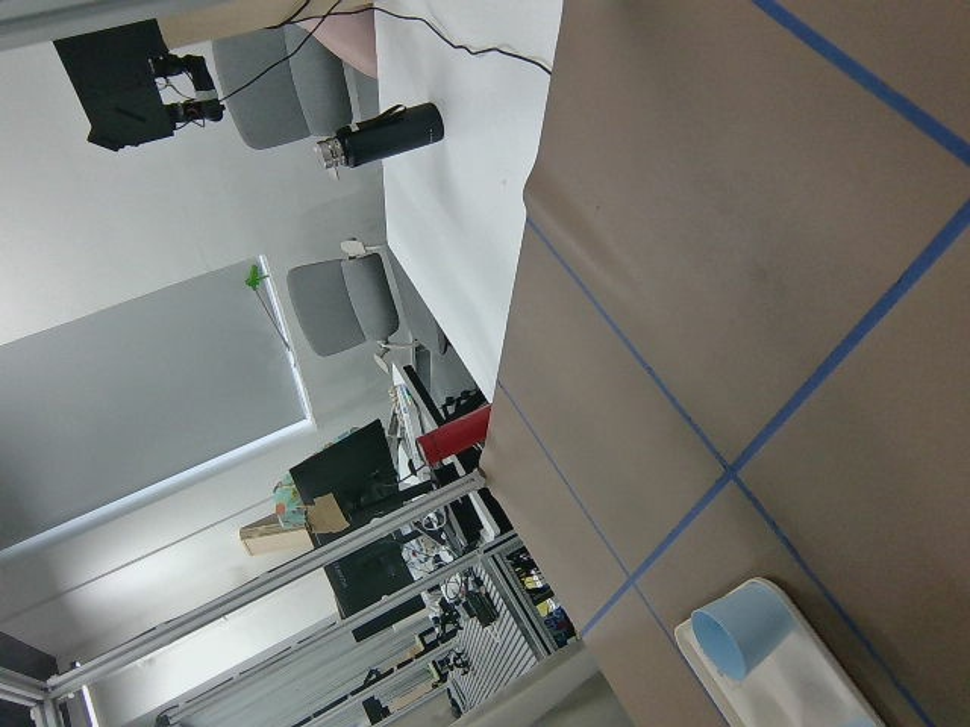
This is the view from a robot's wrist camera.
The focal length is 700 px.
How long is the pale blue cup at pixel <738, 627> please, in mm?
98
